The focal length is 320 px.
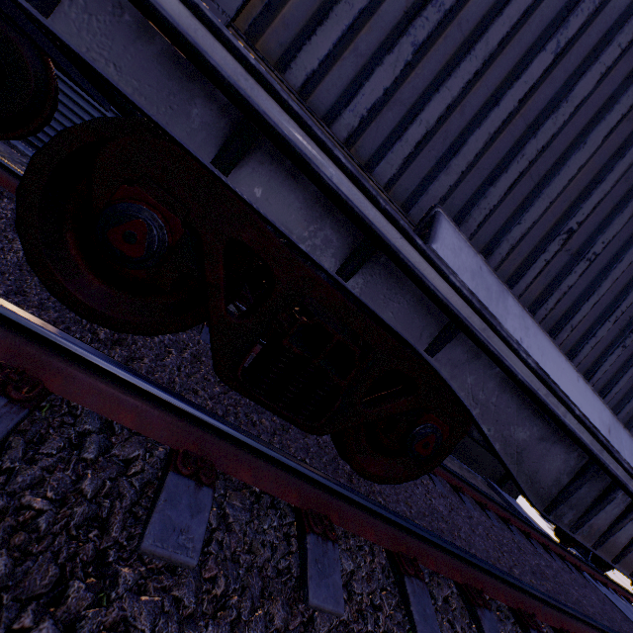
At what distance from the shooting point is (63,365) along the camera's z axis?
1287 millimetres

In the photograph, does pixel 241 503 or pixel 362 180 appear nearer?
pixel 362 180

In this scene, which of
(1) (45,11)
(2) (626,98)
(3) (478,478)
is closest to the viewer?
(1) (45,11)

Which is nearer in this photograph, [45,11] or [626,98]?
[45,11]

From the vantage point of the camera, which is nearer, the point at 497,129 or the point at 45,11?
the point at 45,11

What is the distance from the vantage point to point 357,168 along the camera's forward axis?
4.91 ft

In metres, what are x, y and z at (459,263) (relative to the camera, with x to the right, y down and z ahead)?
(0.73, -0.27, 1.61)

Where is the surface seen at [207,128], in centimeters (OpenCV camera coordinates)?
(-43, -73, 123)

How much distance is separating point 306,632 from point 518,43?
285cm

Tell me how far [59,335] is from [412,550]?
7.86 feet

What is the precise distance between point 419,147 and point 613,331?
206 cm

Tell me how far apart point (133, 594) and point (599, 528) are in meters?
3.71

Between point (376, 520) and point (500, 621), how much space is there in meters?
1.47

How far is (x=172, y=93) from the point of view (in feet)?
3.86

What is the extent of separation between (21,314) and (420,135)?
1.88 m

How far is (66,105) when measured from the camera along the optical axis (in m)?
5.05

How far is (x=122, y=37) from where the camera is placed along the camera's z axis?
1.10m

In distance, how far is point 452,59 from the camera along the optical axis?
59.1 inches

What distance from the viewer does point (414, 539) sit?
7.00 feet

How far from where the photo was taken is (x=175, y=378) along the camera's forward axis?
6.73 feet

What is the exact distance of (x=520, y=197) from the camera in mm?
1813

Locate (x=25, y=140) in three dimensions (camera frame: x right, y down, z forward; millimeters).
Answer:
(-4623, -2786, 5023)

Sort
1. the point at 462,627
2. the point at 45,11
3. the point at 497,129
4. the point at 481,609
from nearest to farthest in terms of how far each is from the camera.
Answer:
the point at 45,11 → the point at 497,129 → the point at 462,627 → the point at 481,609
